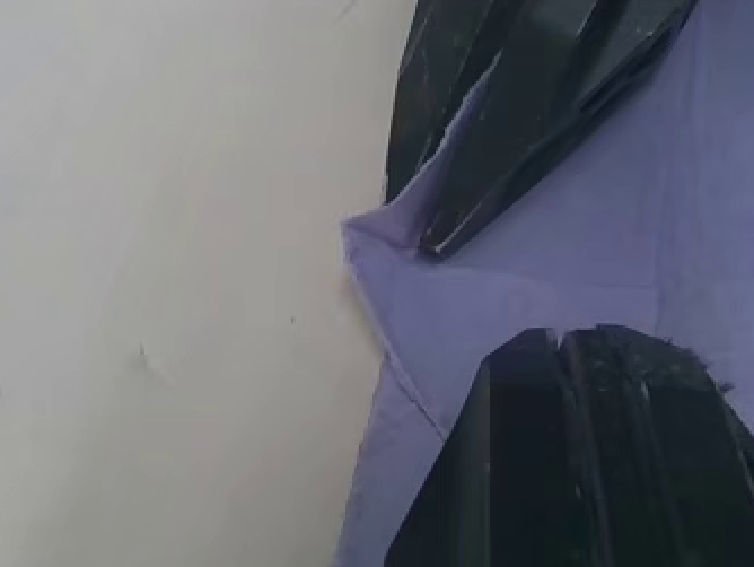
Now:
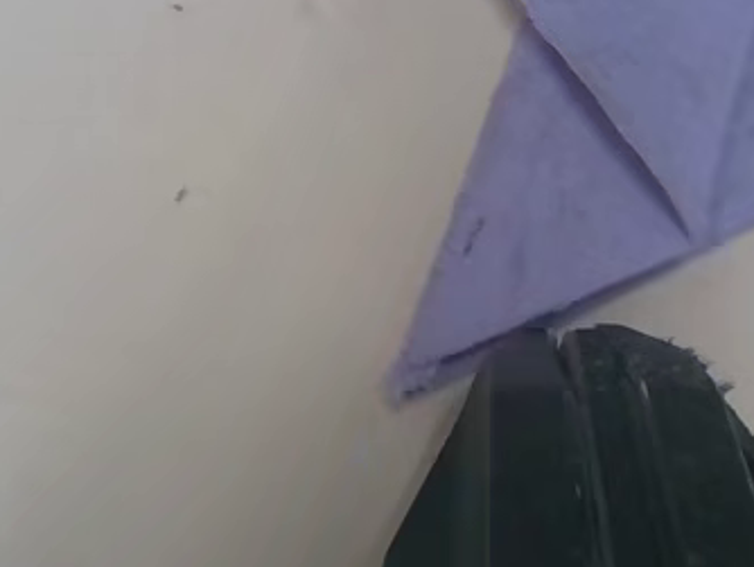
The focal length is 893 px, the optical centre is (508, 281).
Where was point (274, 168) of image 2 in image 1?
[147, 517]
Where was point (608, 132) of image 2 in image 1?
hidden
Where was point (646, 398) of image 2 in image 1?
on the gripper
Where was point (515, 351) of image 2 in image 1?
on the gripper
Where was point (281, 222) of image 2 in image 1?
out of view
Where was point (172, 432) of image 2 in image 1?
out of view
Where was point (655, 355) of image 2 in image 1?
on the gripper
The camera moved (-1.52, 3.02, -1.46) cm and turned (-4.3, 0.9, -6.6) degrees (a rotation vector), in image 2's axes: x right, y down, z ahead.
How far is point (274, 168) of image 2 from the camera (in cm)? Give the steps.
Match in image 1: (147, 517)
Lens distortion: small
Without the rotation = (147, 517) rotated by (4.3, -0.9, 6.6) degrees = (115, 405)
Disparity in y = 405 - 168 = 237 px
Pixels from centre = 405 - 281 = 124 px
Depth = (focal length · move down - pixels from centre · move ahead) / disparity = (893 · 3.02 - 124 · (-1.46)) / 237 = (2696.86 - (-181.04)) / 237 = 2877.9 / 237 = 12.1 cm
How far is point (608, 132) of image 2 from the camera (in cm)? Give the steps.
Match in image 1: hidden, so can't triangulate
Depth ≈ 11.2 cm
